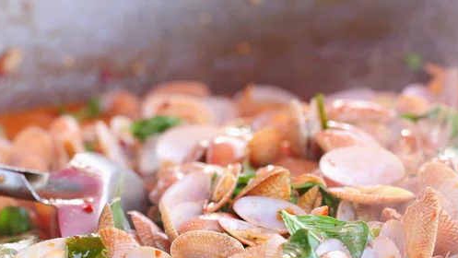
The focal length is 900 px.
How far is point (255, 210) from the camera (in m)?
0.467
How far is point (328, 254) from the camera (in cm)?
40.7
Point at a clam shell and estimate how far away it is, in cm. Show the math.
Position in the image: (372, 194)
Edges: (329, 193), (414, 195)
Apparent span = sqrt((414 - 329)**2 + (195 - 193)**2) = 85 px
Physical span ~ 4.4 cm
Distance from the camera = focal length * physical span / apparent span = 900 * 4.4 / 85 = 46.6 cm
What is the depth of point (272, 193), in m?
0.477
